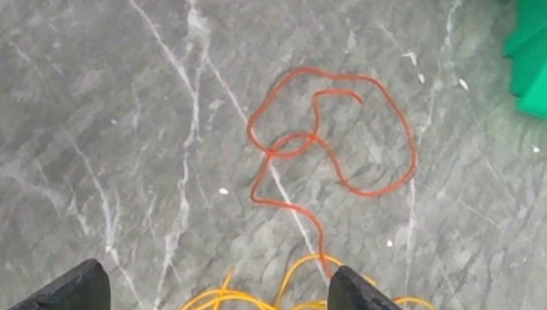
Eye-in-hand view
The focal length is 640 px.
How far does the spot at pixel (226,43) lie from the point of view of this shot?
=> 407 mm
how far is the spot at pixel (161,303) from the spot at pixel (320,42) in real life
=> 198 mm
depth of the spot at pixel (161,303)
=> 346 mm
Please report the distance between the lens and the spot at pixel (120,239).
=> 351 mm
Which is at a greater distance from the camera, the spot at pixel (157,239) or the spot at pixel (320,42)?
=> the spot at pixel (320,42)
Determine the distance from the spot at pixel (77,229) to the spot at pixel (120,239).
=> 24 mm
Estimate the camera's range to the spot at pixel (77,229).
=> 346 mm
